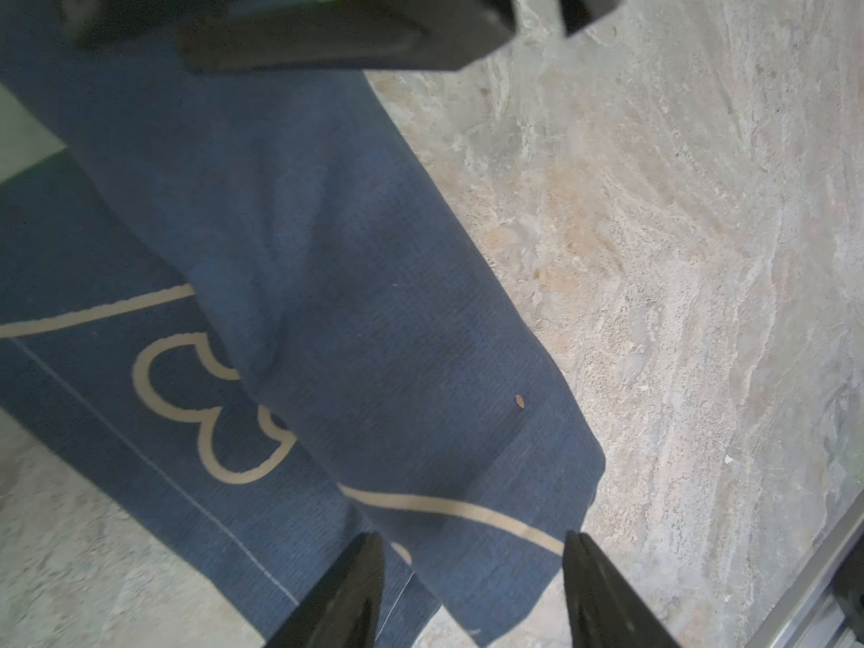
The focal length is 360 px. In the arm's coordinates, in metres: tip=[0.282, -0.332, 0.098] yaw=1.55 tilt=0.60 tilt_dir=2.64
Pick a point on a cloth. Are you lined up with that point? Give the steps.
Cloth: pixel (261, 174)
Going straight down, the gripper lands at: (429, 453)
Error right in the picture ~ -0.063 m
Error up in the picture ~ 0.099 m
Picture right, in the arm's axes = (cos(yaw), sin(yaw)) = (cos(1.55), sin(1.55)) = (0.021, 1.000)
Picture up, in the arm's axes = (-sin(yaw), cos(yaw)) = (-1.000, 0.021)
Move = error right * picture right + error up * picture up = -0.063 * (0.021, 1.000) + 0.099 * (-1.000, 0.021) = (-0.100, -0.061) m
Goal = tip + move = (0.282, -0.332) + (-0.100, -0.061) = (0.182, -0.393) m
Distance to move = sqrt((-0.100)**2 + (-0.061)**2) = 0.117 m
Lined up (within 0.02 m)? 0.117 >= 0.02, so no
